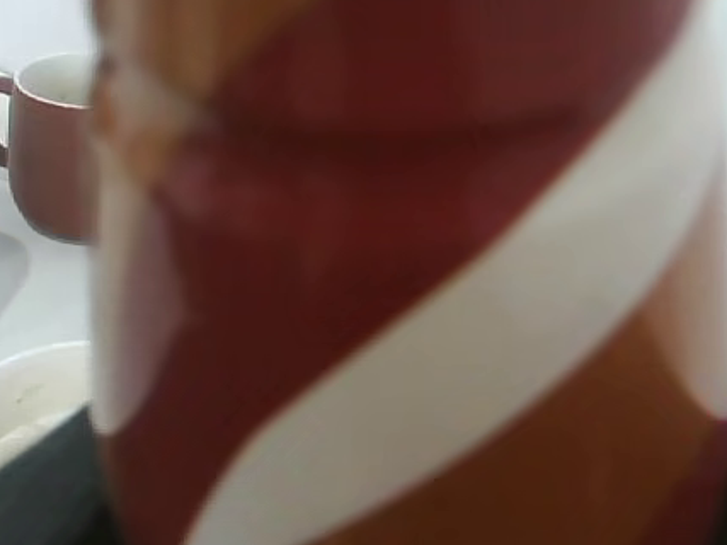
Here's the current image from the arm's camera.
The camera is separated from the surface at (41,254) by 0.474 meters.
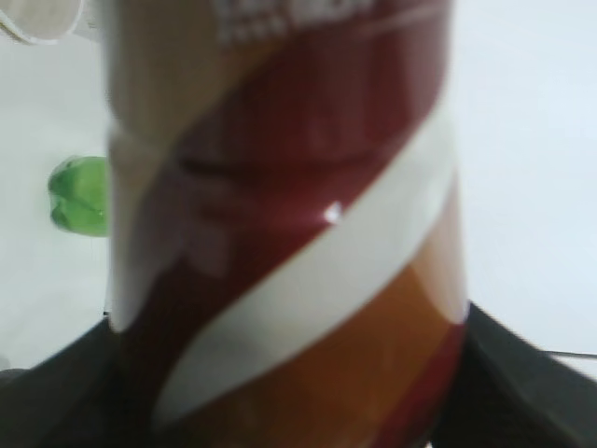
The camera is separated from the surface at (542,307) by 0.619 meters.
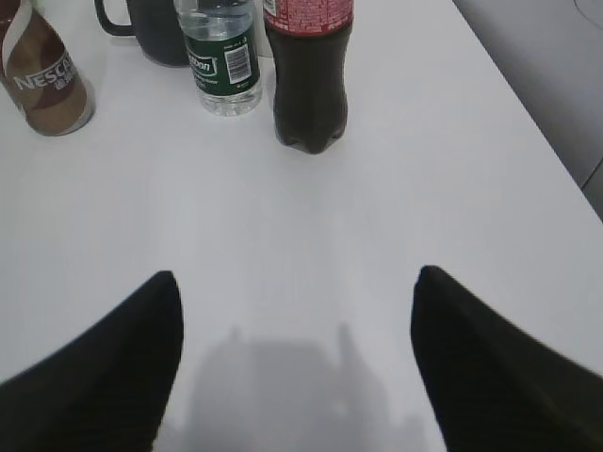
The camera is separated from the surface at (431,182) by 0.379 meters.
